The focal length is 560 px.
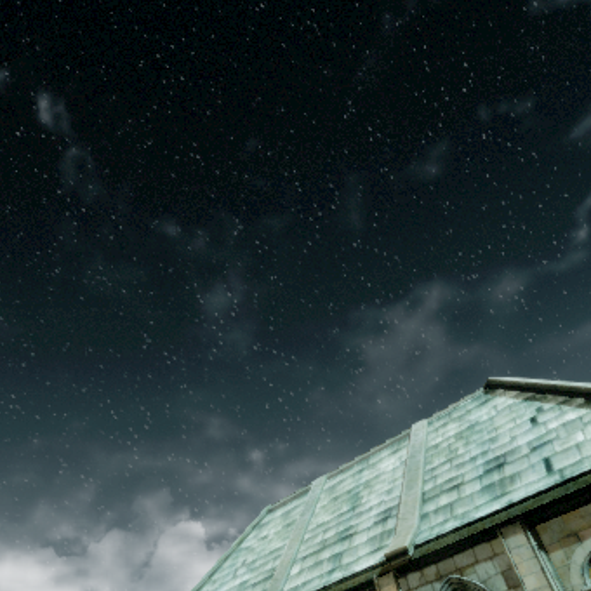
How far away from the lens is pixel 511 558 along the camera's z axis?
11.2m

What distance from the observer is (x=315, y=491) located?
65.0ft

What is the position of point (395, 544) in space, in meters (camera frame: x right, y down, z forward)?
(2.31, 5.95, 12.56)

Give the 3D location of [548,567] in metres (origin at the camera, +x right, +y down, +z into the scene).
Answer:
(4.95, 5.47, 10.82)

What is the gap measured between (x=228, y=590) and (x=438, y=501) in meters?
8.18

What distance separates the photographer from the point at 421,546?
1239 centimetres

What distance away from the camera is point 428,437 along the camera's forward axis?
59.3 ft

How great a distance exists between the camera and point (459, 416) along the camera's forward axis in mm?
18016

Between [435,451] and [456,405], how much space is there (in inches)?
99.4

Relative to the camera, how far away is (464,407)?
723 inches

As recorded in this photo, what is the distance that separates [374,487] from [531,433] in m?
5.14

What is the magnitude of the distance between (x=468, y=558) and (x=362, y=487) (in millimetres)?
6228

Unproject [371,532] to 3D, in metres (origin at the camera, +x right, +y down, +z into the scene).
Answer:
(2.03, 6.59, 14.59)

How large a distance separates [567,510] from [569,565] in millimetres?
1075

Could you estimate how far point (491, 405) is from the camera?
1723 cm

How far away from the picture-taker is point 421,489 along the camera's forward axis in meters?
15.0

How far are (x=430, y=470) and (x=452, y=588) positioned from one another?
14.7ft

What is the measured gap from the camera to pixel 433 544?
1225cm
